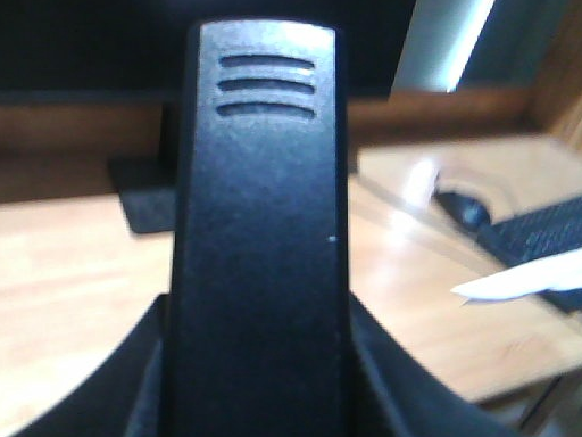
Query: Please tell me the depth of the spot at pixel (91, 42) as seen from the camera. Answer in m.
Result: about 0.547 m
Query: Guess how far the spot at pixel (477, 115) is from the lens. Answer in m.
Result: about 1.126 m
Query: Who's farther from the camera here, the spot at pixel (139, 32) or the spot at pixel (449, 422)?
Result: the spot at pixel (139, 32)
